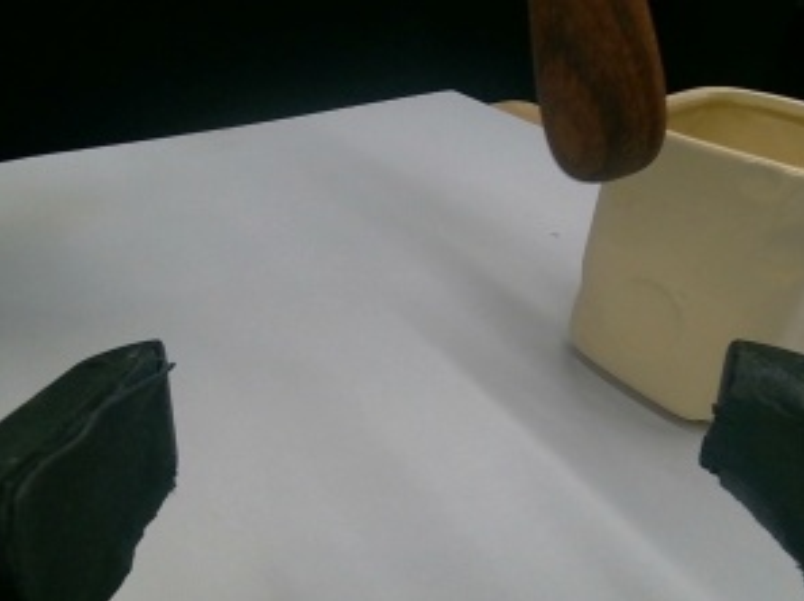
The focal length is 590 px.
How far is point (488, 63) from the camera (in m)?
1.246
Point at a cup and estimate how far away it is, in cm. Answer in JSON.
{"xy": [737, 255], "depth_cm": 19.1}
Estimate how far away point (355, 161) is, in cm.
46.2
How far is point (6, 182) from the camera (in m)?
0.415
